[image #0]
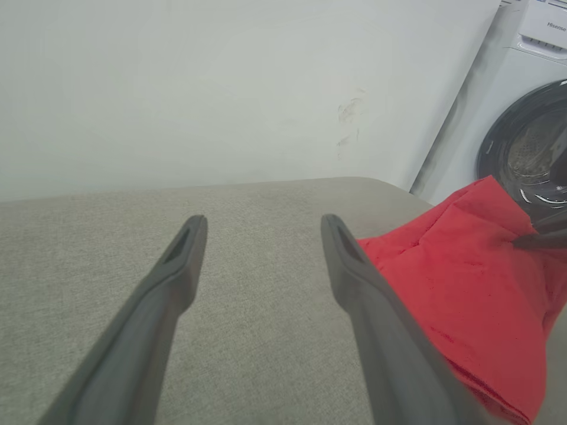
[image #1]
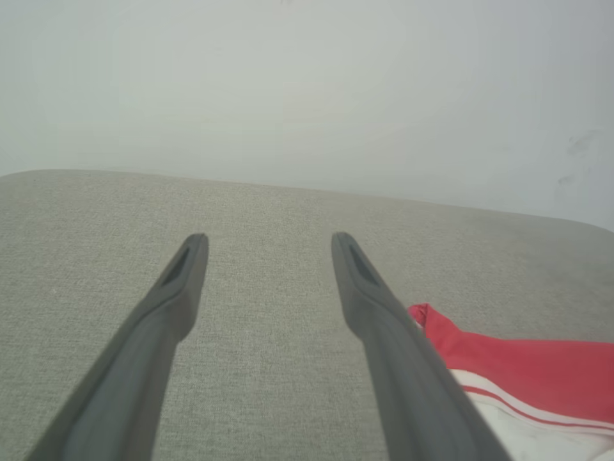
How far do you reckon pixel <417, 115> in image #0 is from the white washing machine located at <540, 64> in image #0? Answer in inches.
15.3 inches.
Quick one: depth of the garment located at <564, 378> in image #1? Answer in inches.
10.2 inches.
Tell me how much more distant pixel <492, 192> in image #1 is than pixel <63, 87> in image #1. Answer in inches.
10.3 inches.
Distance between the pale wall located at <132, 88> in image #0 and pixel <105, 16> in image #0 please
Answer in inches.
4.3 inches.
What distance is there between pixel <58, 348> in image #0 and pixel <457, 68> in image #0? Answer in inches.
49.6 inches.
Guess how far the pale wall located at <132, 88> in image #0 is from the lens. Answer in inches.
18.9 inches.
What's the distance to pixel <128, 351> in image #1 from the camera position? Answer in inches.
2.4 inches.
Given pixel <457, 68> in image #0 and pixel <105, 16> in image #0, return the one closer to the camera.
Pixel <105, 16> in image #0.
